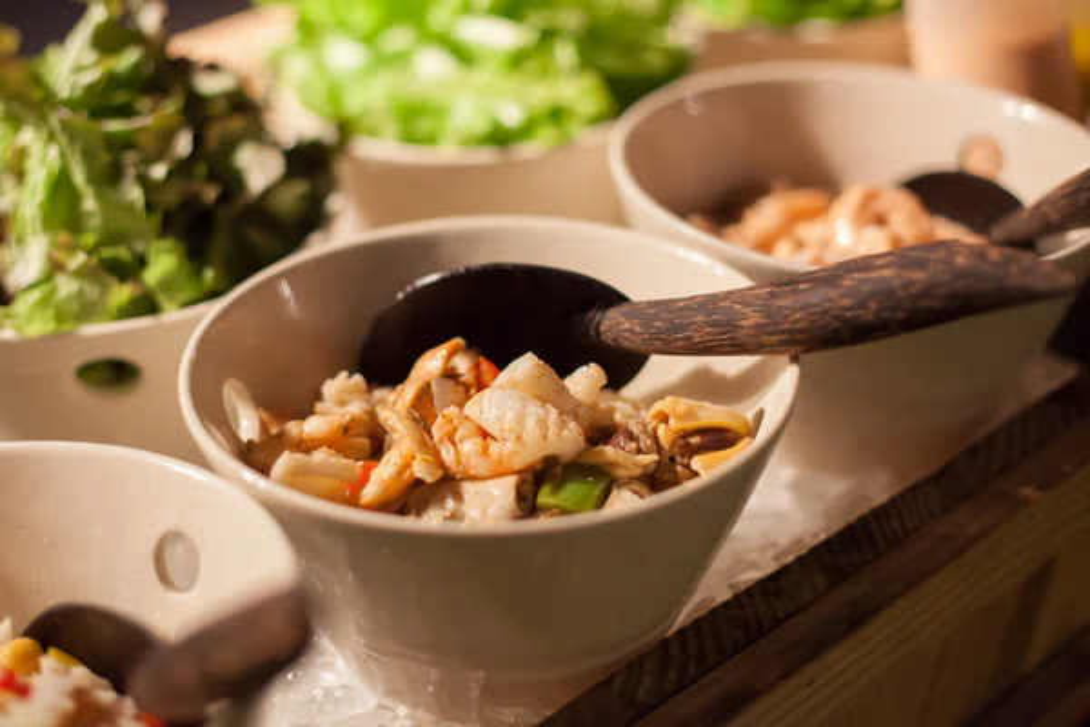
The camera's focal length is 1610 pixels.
What's the depth to the surface at (762, 317)? Reply in plain English.
Answer:
The distance between the lens and the surface at (762, 317) is 18.8 inches.
How far is the white ceramic bowl at (513, 567) from me, looking through this camera? Reply in plain English.
Answer:
The white ceramic bowl at (513, 567) appears at a camera distance of 17.1 inches.
Could you work out the distance between the bowl rim at (456, 531) and the seafood salad at (491, 440)? Reply in plain English.
Answer:
A string stretched from the bowl rim at (456, 531) to the seafood salad at (491, 440) would measure 2.3 inches.
